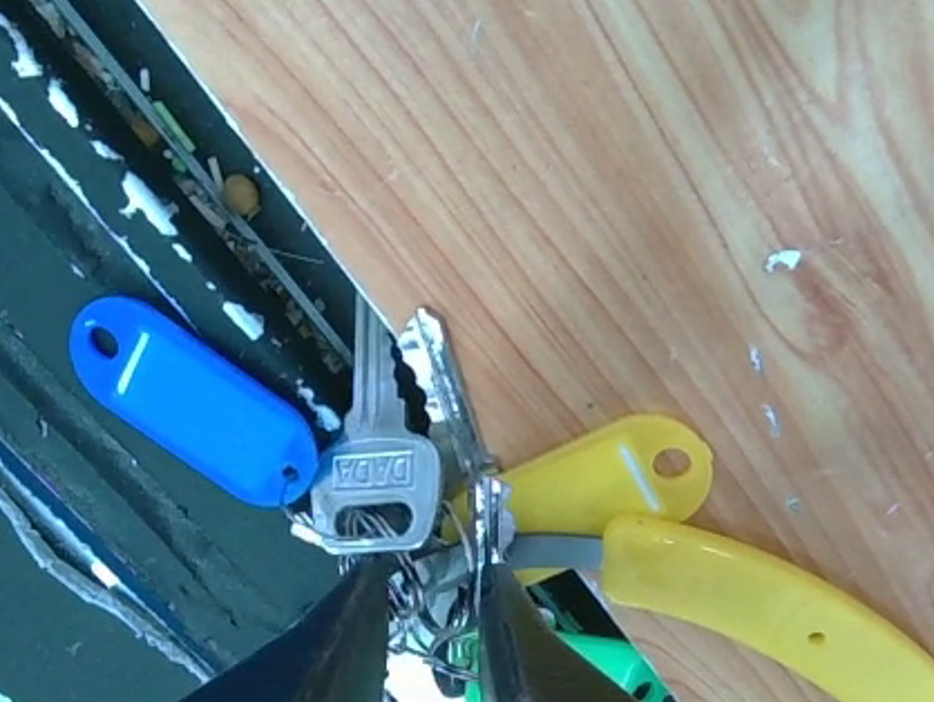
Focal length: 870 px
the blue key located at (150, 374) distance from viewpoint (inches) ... 6
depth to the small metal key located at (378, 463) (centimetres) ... 15
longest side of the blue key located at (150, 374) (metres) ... 0.05
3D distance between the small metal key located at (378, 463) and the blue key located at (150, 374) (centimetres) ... 4
